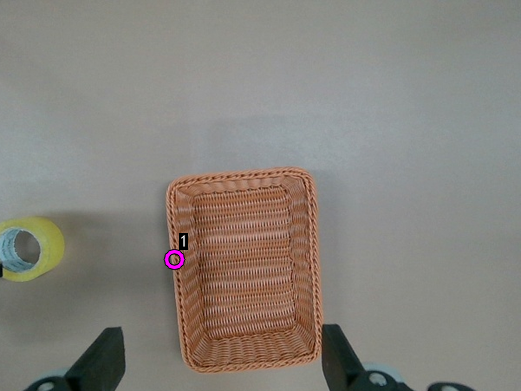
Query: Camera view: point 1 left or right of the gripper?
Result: left
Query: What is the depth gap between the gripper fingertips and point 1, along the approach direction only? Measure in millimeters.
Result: roughly 384 millimeters
